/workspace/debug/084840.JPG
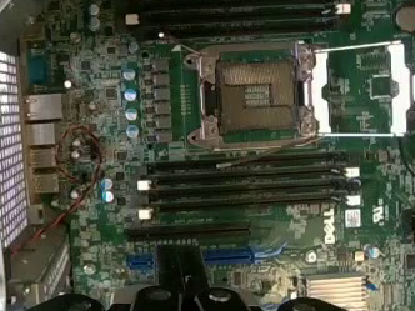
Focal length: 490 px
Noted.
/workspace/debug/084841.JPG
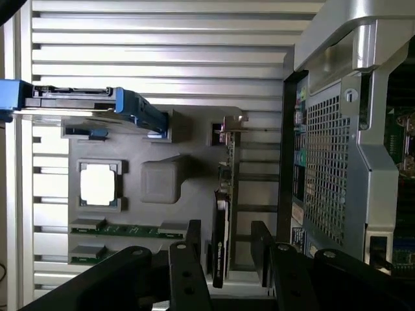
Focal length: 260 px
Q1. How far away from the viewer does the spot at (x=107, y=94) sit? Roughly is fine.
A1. 17 centimeters

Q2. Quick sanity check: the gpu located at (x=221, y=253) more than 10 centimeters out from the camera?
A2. yep

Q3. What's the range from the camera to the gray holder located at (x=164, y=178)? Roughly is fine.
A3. 18 centimeters

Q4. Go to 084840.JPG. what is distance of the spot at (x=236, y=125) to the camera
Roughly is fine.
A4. 36 centimeters

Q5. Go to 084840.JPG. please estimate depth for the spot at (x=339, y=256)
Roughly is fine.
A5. 38 centimeters

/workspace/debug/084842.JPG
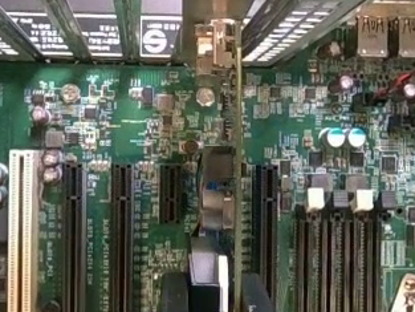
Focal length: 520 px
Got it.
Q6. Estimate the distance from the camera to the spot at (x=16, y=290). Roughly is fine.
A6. 20 centimeters

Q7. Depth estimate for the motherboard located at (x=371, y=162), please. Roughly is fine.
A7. 24 centimeters

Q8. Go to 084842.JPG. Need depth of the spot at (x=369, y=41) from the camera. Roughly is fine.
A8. 22 centimeters

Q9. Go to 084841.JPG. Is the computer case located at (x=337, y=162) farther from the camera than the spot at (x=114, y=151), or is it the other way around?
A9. the spot at (x=114, y=151)

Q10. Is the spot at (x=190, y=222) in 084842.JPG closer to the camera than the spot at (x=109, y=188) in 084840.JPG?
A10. yep

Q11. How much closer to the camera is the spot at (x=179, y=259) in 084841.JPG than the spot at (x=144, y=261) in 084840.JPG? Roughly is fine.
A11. 26 centimeters

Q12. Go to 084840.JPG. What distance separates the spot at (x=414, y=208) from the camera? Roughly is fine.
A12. 39 centimeters

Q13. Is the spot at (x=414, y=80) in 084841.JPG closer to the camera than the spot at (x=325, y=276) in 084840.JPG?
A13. yep

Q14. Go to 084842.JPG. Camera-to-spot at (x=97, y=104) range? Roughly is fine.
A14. 22 centimeters

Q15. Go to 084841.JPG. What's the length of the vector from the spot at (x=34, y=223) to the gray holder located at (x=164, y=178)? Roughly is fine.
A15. 27 centimeters

